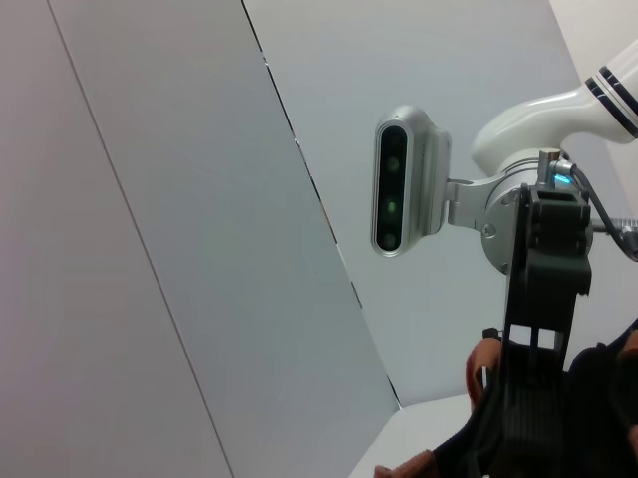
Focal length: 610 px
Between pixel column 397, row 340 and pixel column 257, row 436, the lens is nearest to pixel column 257, row 436.
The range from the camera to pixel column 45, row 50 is 59.4 cm.
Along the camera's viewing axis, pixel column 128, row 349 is 56.4 cm out.
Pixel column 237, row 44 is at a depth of 90.9 cm.
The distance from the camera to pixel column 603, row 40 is 80.3 cm.
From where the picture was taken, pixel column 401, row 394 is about 97.1 cm away.
